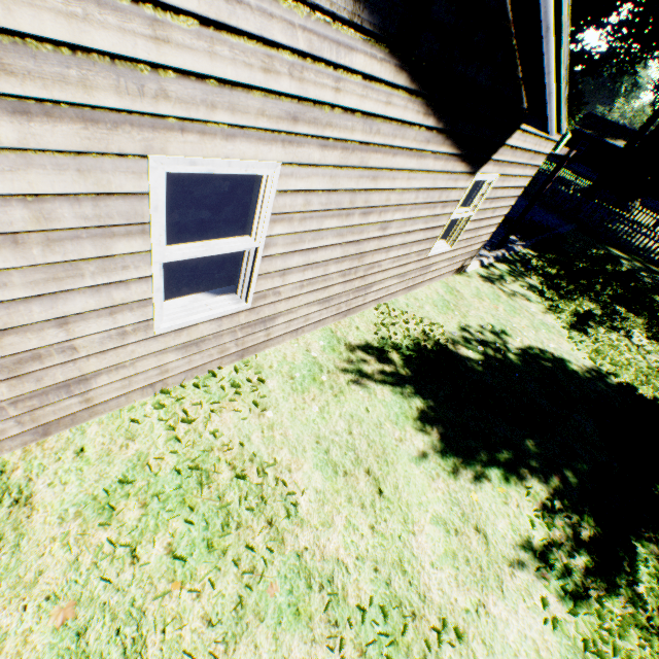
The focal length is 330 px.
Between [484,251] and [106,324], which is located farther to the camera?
[484,251]

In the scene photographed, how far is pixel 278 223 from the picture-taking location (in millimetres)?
3170

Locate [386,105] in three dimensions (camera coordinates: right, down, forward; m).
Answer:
(0.53, -2.09, 3.07)

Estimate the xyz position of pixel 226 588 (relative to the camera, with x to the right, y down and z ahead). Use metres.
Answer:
(-0.85, 2.12, 2.70)

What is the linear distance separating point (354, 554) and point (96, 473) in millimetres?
2512

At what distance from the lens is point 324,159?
9.87ft

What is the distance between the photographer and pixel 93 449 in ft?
10.2

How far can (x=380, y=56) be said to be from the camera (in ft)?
8.75

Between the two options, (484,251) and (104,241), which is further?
(484,251)

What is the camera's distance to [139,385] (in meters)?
3.40

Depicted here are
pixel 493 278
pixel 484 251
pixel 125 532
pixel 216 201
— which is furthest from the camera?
pixel 484 251

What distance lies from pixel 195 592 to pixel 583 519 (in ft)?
15.4

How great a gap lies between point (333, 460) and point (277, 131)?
3311mm

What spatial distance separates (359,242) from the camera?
438cm

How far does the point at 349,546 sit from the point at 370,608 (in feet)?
1.60

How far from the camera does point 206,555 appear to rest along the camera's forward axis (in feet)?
9.21

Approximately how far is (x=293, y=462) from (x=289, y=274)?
2.12m

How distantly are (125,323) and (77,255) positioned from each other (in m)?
0.75

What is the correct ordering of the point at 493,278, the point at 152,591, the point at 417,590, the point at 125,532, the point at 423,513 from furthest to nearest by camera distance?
the point at 493,278
the point at 423,513
the point at 417,590
the point at 125,532
the point at 152,591

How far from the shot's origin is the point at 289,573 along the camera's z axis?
291cm

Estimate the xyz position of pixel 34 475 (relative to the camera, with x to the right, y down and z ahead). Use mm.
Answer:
(-2525, 1247, 2820)

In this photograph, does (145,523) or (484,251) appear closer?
(145,523)

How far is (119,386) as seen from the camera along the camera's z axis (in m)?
3.22
